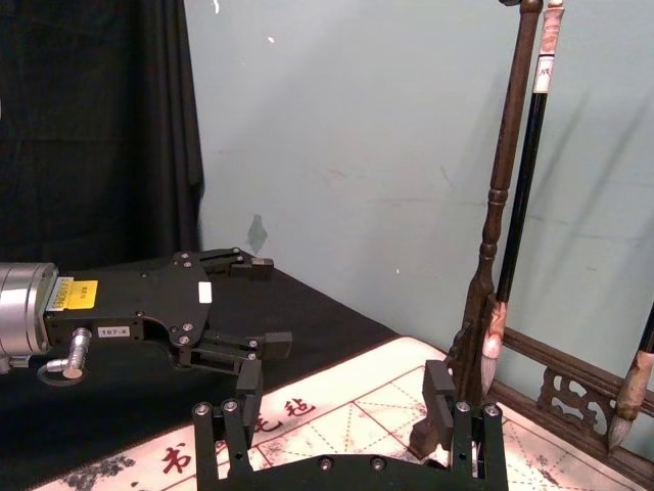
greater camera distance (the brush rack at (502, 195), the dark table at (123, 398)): the dark table
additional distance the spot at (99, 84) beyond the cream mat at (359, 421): 0.427 m
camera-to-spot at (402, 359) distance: 0.443 m
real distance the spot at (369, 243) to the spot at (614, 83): 0.310 m
